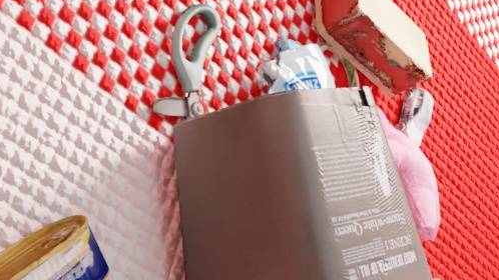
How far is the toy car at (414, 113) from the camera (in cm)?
121.1
